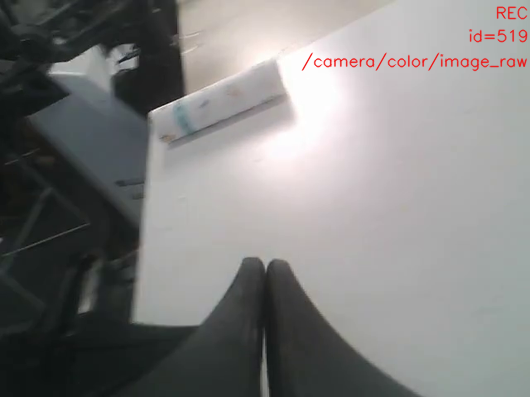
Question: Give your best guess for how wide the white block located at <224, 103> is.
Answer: I'd estimate 6.7cm.

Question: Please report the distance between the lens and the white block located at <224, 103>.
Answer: I'd say 74.1cm.

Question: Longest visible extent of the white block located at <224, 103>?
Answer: Around 25.0cm, longest side.

